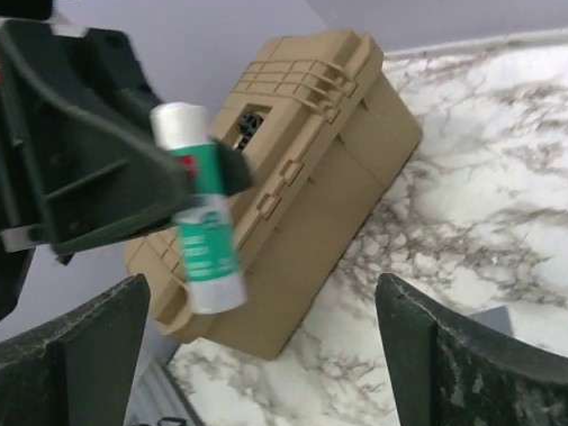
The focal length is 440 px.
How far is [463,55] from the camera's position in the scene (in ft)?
2.31

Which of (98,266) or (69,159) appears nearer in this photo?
(69,159)

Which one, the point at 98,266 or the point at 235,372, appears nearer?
the point at 235,372

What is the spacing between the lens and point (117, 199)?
0.564ft

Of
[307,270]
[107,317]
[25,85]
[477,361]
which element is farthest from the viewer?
[307,270]

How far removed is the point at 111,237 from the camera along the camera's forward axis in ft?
0.56

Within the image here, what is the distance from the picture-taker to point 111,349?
0.11 m

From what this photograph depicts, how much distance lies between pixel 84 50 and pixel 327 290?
1.633 ft

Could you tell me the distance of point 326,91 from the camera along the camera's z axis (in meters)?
0.54

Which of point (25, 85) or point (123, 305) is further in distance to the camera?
point (25, 85)

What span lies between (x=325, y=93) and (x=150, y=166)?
0.40 metres

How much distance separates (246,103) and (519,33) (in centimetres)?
40.9

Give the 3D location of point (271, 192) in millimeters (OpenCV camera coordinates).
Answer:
(-15, -24, 524)

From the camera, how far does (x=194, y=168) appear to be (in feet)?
0.50

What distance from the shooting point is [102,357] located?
0.11 meters

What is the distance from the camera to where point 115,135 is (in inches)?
6.37

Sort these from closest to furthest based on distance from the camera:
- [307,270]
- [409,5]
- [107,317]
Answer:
1. [107,317]
2. [307,270]
3. [409,5]

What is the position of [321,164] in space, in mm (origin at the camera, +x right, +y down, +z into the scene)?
(47, -61, 566)

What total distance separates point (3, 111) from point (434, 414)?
209mm

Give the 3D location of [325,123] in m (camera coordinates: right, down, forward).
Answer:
(0.050, -0.107, 0.532)

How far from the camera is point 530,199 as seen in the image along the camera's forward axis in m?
0.50

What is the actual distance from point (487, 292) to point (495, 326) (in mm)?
40

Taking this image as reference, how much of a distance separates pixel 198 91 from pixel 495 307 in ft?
1.97
